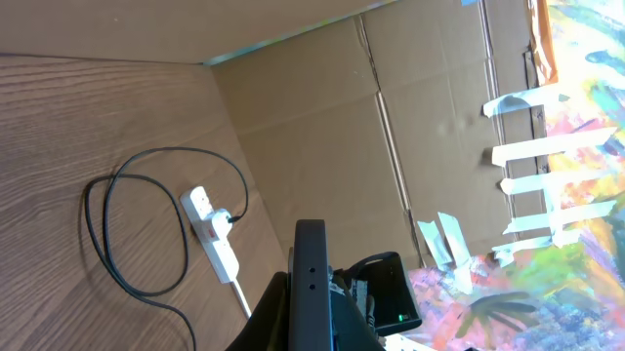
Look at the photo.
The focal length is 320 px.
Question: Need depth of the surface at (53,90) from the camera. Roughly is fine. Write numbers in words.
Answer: Forty centimetres.

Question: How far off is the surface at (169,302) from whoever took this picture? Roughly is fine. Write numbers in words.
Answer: Fifty centimetres.

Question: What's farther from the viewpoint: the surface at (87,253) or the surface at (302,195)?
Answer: The surface at (302,195).

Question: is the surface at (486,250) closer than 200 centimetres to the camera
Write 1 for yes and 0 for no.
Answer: 1

